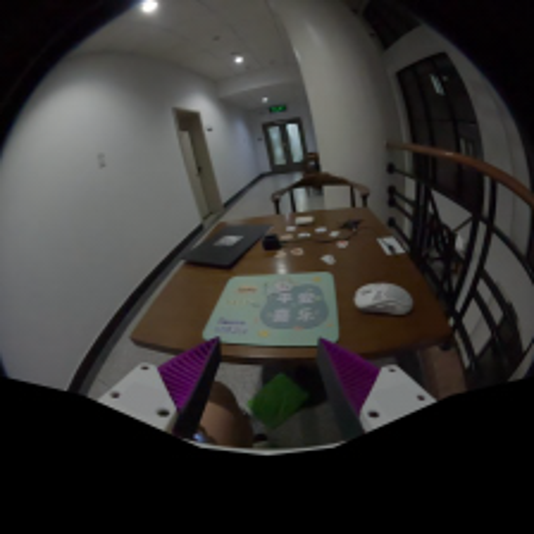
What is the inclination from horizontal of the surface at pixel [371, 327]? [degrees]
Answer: 0
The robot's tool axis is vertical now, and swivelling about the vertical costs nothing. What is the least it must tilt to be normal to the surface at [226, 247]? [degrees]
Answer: 1
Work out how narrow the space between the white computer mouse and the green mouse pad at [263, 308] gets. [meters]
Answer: 0.04
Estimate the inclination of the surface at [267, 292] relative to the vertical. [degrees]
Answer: 89
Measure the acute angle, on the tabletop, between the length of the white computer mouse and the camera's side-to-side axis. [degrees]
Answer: 22
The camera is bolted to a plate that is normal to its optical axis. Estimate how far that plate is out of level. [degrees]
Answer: 59
